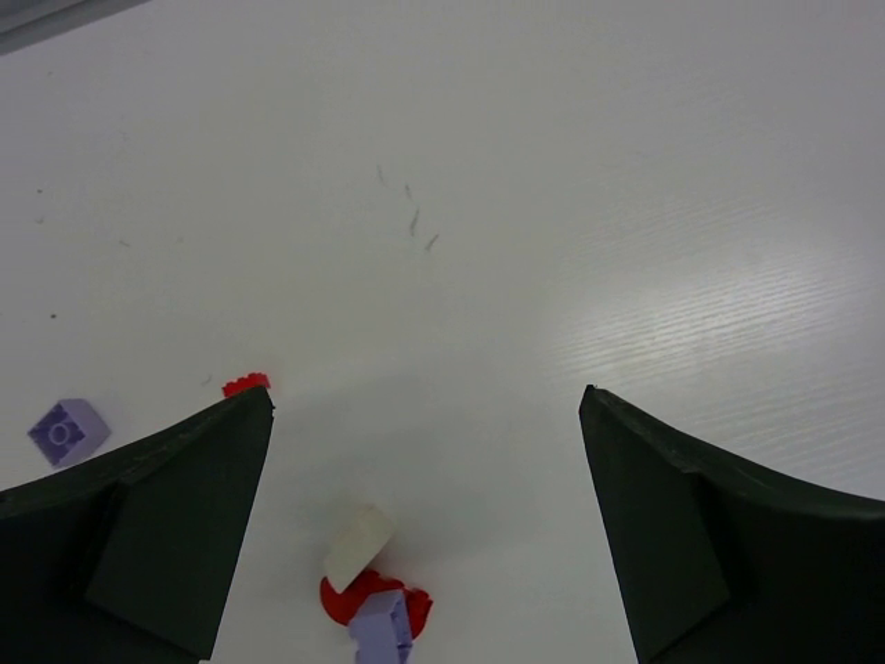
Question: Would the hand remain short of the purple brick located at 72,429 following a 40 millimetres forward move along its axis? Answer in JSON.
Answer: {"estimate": true}

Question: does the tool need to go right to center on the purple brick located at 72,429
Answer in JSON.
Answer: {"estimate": false}

